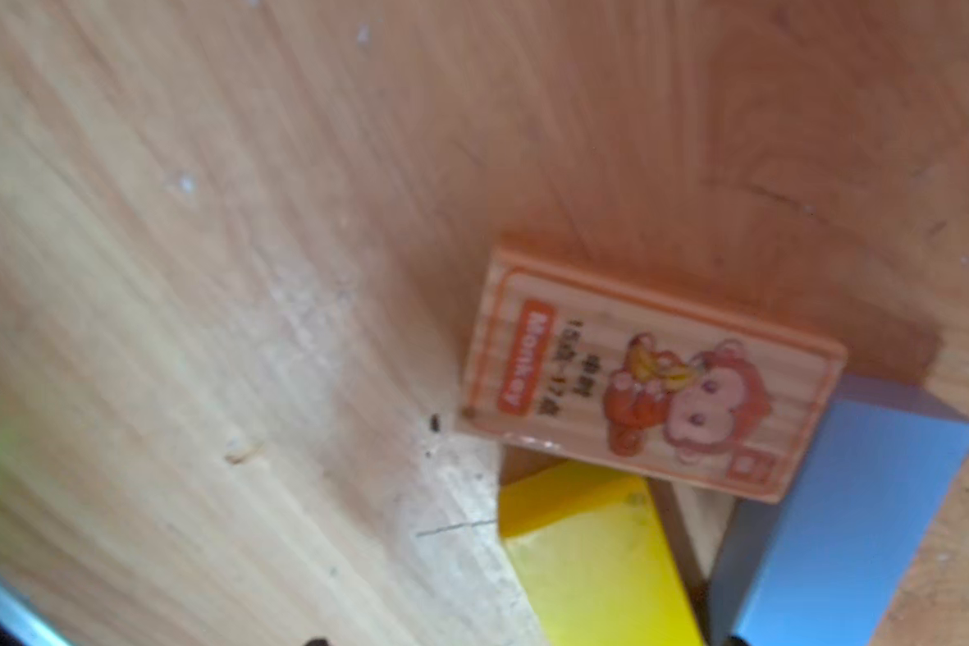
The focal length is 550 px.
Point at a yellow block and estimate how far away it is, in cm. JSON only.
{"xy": [577, 519], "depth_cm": 9.9}
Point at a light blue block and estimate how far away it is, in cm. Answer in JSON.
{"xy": [818, 552], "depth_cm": 10.4}
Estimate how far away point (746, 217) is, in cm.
9.6
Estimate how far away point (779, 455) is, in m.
0.097
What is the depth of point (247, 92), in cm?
8.5
